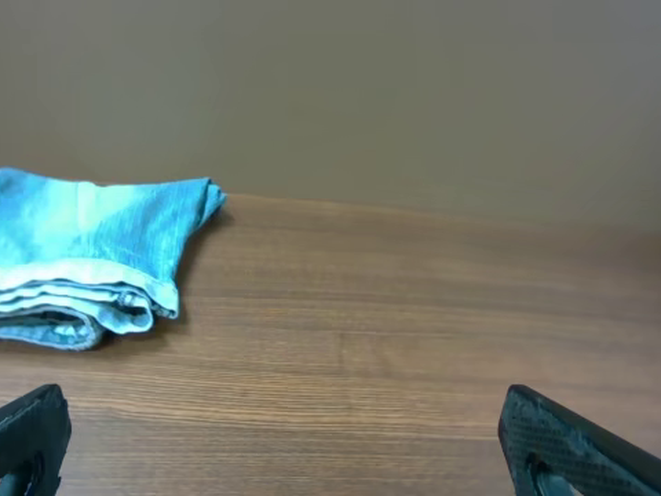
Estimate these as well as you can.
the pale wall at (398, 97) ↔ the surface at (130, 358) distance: 0.435 m.
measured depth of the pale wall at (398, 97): 0.567 m.
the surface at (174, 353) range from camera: 0.330 m.
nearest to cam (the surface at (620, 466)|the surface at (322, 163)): The surface at (620, 466).
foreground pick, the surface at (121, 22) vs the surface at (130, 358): The surface at (130, 358).
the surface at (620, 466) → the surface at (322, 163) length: 0.559 m.
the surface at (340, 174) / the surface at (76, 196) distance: 0.333 m.
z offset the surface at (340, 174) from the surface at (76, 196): 0.130 m.
